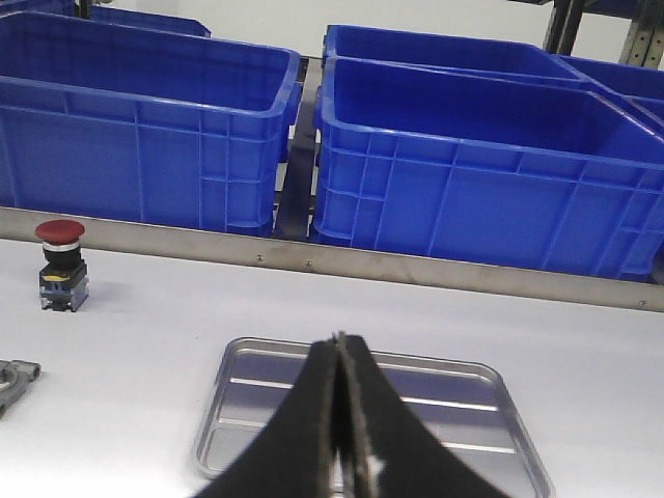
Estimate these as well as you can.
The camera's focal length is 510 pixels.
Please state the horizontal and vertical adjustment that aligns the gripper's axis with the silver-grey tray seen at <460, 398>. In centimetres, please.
It's 10.3 centimetres right and 20.2 centimetres down in the gripper's frame.

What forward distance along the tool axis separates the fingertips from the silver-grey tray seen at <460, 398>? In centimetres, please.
25.3 centimetres along the approach axis.

